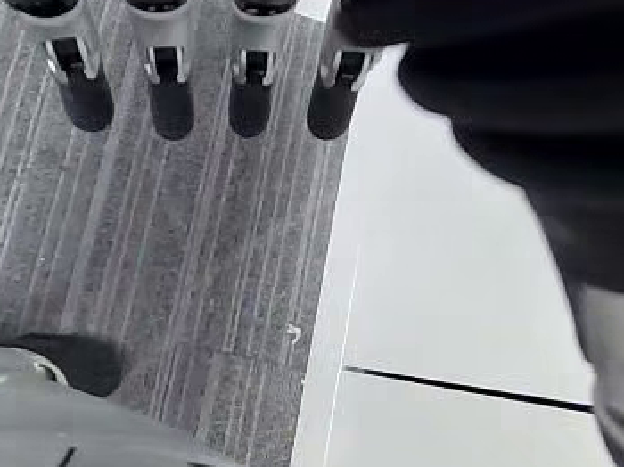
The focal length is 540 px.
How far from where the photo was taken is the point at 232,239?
0.628 metres

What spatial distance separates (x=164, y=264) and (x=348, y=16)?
1.836 feet

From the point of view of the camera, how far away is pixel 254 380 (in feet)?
2.017

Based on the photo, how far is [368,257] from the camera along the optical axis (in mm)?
543

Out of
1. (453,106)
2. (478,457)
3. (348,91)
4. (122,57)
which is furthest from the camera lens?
(122,57)

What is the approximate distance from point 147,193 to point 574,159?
1.896ft

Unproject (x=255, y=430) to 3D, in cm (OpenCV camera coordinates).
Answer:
(-6.3, 21.2, 60.7)

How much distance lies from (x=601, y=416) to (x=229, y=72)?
0.589 m

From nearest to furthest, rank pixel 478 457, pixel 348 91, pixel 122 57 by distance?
pixel 348 91, pixel 478 457, pixel 122 57

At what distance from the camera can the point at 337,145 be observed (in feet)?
2.250

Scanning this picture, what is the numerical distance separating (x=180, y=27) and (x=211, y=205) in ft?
1.618

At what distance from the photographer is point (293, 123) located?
0.673 metres

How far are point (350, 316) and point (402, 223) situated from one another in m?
0.119

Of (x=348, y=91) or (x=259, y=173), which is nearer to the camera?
(x=348, y=91)

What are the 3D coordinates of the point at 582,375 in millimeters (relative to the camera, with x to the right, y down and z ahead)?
(124, 65, 272)

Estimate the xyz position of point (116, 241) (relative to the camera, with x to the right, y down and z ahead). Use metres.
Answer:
(-0.215, 0.008, 0.581)

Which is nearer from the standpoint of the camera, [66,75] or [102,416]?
[66,75]

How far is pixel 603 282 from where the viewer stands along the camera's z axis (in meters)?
0.084

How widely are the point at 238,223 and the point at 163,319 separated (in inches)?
5.42

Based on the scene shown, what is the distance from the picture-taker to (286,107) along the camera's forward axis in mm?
673

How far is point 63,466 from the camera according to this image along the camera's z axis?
0.605 feet

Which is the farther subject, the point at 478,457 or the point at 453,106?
the point at 478,457

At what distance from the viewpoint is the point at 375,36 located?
6.8cm
